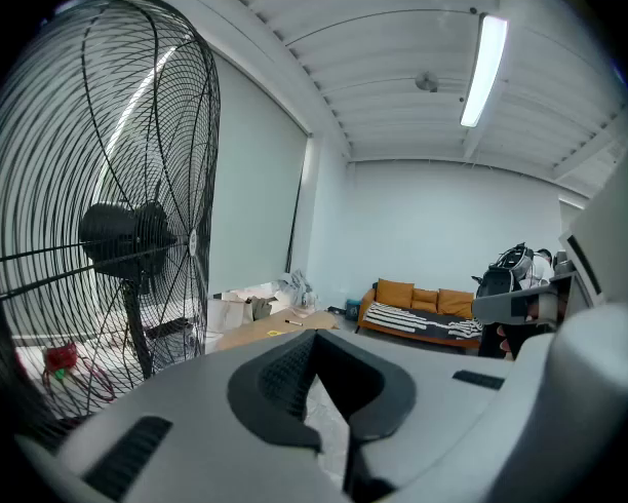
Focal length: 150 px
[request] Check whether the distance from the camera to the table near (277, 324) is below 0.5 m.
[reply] Nope.
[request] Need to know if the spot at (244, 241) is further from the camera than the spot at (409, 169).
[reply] Nope.
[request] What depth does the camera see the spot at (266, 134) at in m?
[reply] 1.22 m.
